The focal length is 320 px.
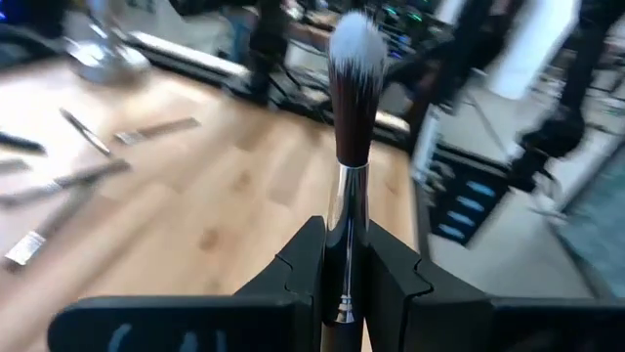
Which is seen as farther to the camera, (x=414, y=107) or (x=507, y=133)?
(x=507, y=133)

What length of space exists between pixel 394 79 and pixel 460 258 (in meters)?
1.45

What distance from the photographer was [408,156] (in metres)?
0.67

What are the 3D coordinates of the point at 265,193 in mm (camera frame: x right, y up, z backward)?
(-71, -21, -456)

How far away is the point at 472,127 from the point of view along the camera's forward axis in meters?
3.35

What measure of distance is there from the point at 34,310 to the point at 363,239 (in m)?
0.31

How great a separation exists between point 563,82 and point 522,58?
4.97 meters

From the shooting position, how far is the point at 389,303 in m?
0.07

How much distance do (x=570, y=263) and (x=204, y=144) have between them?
7.856 ft

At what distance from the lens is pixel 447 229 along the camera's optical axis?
738mm

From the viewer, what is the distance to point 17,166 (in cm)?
37.4

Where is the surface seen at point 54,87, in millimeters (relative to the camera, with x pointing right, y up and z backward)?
(-443, 154, -532)

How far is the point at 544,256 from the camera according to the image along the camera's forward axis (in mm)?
1965

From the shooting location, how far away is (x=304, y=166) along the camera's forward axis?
0.54 metres

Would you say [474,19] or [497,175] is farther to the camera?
[497,175]

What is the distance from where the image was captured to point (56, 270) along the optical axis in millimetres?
288

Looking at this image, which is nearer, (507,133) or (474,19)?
(474,19)

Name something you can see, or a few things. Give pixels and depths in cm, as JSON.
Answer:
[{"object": "brush", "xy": [348, 127], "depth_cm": 7.4}]
